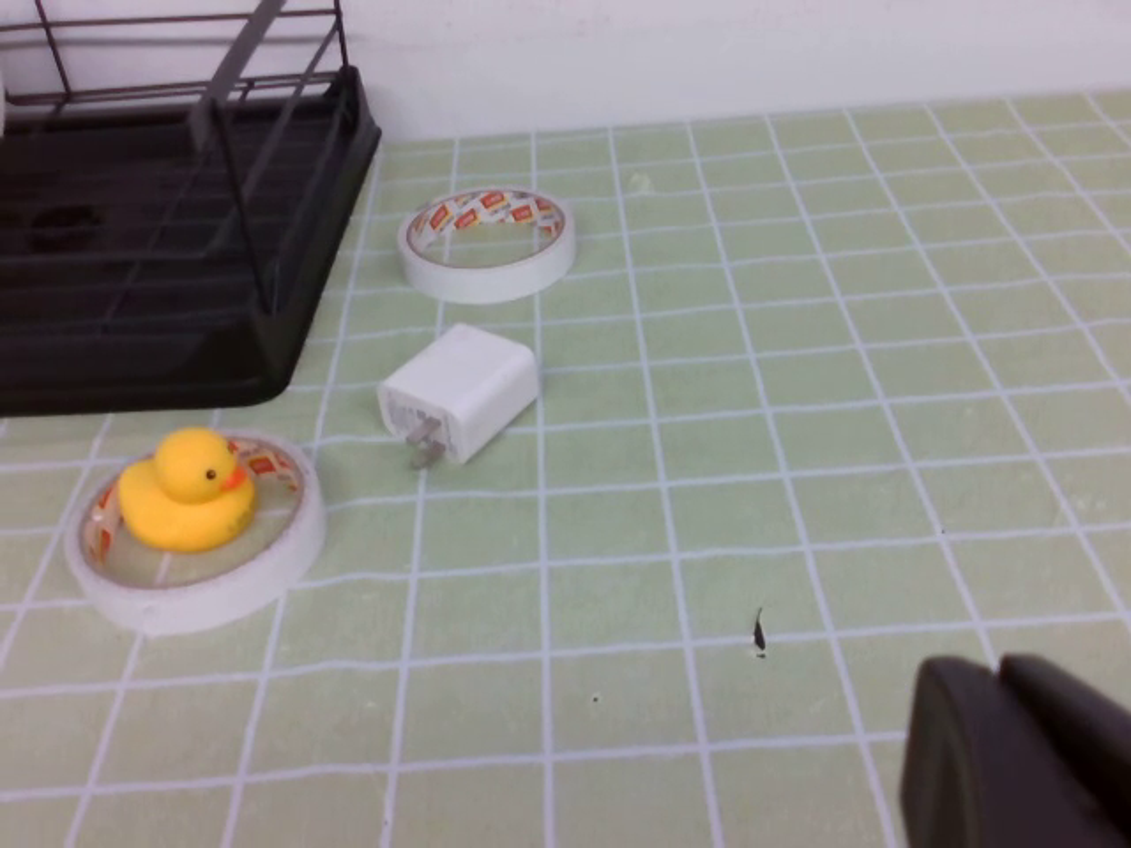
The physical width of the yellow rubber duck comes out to 0.043 metres.
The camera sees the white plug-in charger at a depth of 0.403 metres.
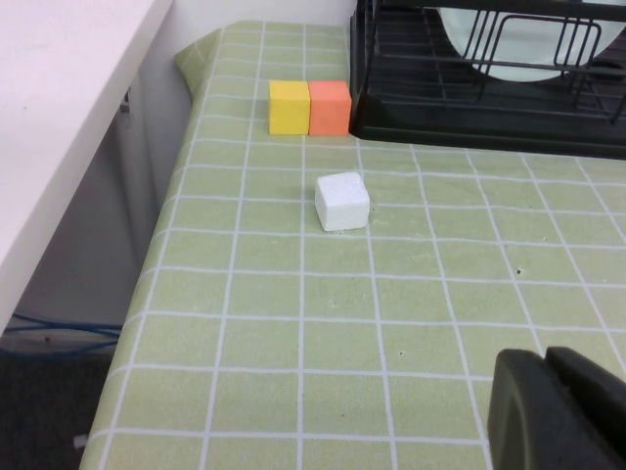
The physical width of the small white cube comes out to 0.042 metres.
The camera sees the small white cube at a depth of 0.436 metres.
